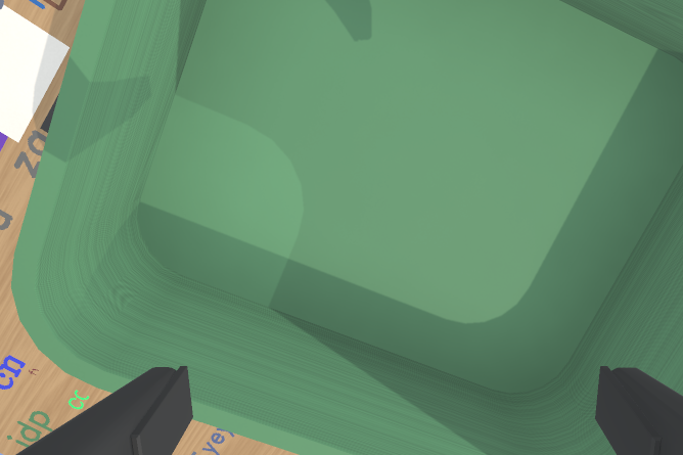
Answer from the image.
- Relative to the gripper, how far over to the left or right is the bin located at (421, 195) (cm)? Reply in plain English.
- It comes to 1.2 centimeters right.
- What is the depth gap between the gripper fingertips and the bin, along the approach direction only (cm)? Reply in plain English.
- Looks like 11.9 centimeters.
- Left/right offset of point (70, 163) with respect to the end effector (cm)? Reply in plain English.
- For point (70, 163): 8.0 centimeters left.
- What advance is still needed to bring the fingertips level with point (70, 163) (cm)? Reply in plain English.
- Roughly 4.6 centimeters ahead of the tips.
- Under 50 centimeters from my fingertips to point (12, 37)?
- yes
